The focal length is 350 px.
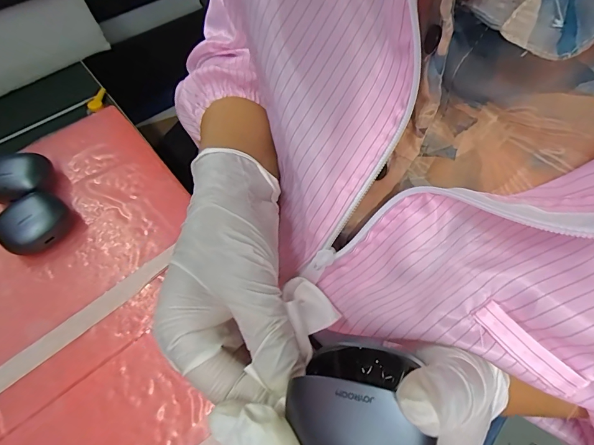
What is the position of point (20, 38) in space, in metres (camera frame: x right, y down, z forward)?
(-0.317, -0.212, 0.434)

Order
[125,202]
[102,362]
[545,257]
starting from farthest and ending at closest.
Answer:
[125,202] > [102,362] > [545,257]

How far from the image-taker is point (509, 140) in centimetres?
15.2

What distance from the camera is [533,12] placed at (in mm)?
113

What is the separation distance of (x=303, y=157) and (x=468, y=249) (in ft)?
0.329

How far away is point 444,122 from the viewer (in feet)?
0.554

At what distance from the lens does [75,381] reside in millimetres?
281

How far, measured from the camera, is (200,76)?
0.906ft

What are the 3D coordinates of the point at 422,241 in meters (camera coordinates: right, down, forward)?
(0.064, 0.010, 0.175)

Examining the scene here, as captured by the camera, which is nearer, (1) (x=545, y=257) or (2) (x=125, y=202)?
(1) (x=545, y=257)

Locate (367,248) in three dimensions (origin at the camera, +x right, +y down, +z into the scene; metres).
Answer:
(0.040, 0.015, 0.194)

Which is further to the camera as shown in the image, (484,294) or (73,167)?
(73,167)

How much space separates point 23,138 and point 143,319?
29.5 centimetres

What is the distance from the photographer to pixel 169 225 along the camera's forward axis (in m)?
0.344

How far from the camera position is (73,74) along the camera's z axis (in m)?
0.482

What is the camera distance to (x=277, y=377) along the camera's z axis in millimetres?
151

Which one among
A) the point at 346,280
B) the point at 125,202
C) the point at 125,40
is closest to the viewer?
the point at 346,280

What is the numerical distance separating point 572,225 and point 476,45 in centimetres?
8.2

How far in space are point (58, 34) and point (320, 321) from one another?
0.493 m

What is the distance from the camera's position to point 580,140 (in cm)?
13.0

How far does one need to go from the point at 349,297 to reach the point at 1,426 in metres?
0.270

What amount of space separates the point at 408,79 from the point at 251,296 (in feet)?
0.406

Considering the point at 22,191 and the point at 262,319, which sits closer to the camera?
the point at 262,319
